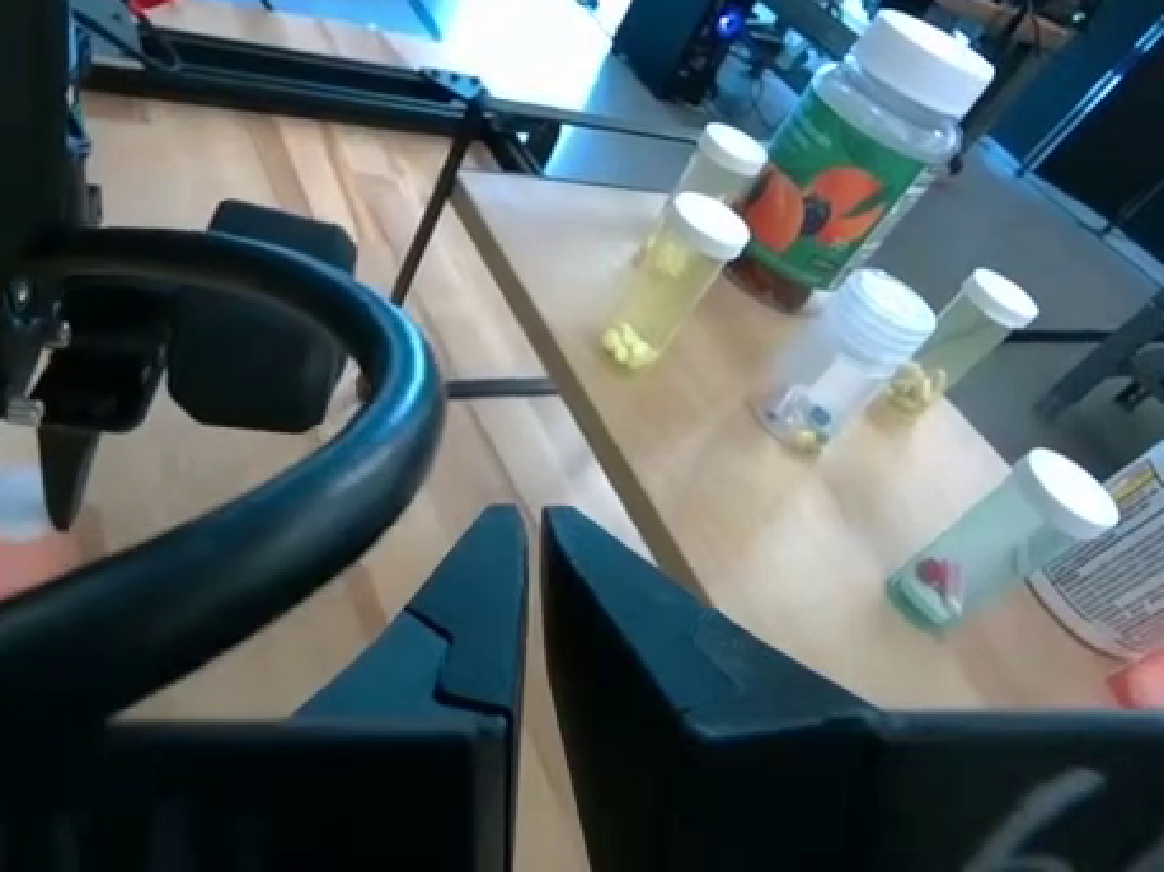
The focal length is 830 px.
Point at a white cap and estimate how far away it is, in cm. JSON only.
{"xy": [908, 54], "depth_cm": 30.0}
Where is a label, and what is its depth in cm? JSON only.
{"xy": [1139, 583], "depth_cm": 25.8}
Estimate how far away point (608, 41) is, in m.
3.61
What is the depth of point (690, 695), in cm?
6.1
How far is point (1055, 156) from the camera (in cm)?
434.4
